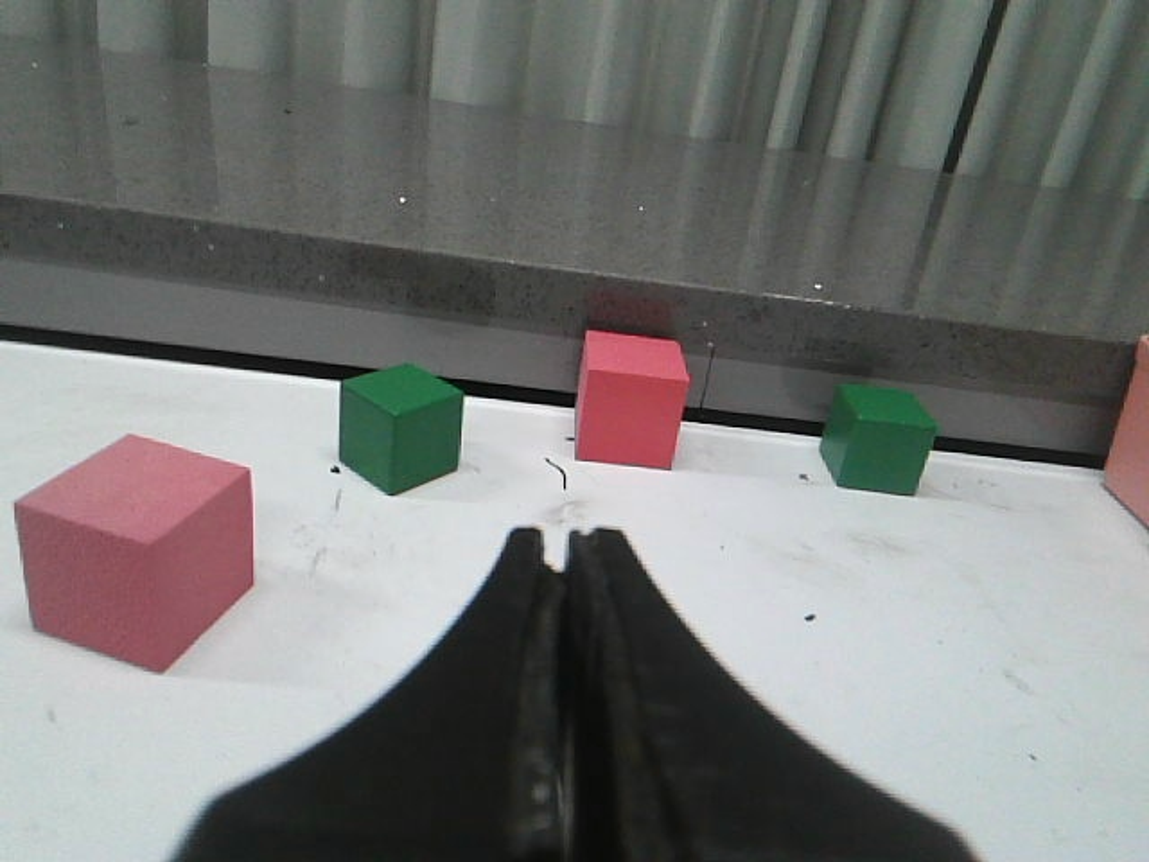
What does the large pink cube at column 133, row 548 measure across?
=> Around 9.5 cm
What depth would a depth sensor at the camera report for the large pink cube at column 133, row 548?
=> Around 31.6 cm
